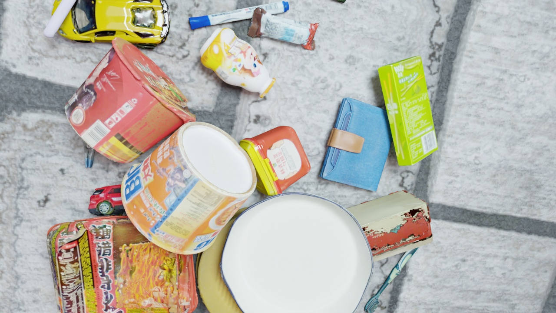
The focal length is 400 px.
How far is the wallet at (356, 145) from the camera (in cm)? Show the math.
Opposite edges: (372, 105), (346, 184)
True span ≈ 13.1 cm
Apparent span = √((372 - 346)² + (184 - 105)²) = 83 px
Depth = focal length × true span / apparent span = 400 × 13.1 / 83 = 63.1 cm
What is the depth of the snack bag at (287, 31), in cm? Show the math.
Opposite edges: (251, 20), (314, 34)
True span ≈ 9.5 cm
Apparent span = √((314 - 251)² + (34 - 20)²) = 65 px
Depth = focal length × true span / apparent span = 400 × 9.5 / 65 = 58.5 cm
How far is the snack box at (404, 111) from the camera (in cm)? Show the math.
Opposite edges: (398, 61), (419, 161)
True span ≈ 15.9 cm
Apparent span = √((419 - 398)² + (161 - 61)²) = 102 px
Depth = focal length × true span / apparent span = 400 × 15.9 / 102 = 62.4 cm
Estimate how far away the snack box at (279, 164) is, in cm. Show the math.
Opposite edges: (258, 134), (280, 193)
True span ≈ 9.3 cm
Apparent span = √((280 - 258)² + (193 - 134)²) = 63 px
Depth = focal length × true span / apparent span = 400 × 9.3 / 63 = 59.0 cm
